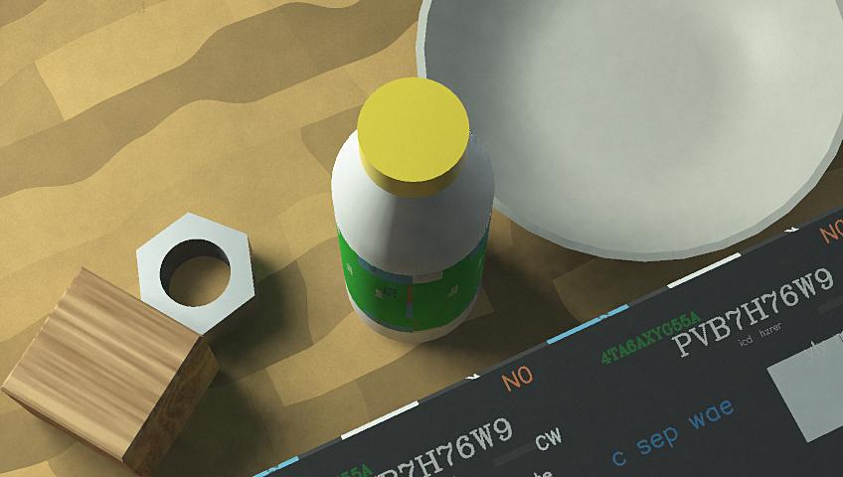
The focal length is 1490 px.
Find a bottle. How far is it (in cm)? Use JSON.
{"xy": [413, 211], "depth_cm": 41.3}
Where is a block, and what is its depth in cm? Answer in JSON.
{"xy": [113, 374], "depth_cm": 47.3}
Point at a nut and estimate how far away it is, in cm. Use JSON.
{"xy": [187, 246], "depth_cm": 52.1}
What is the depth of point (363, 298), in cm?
49.3
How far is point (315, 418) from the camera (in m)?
0.52
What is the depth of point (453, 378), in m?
0.52
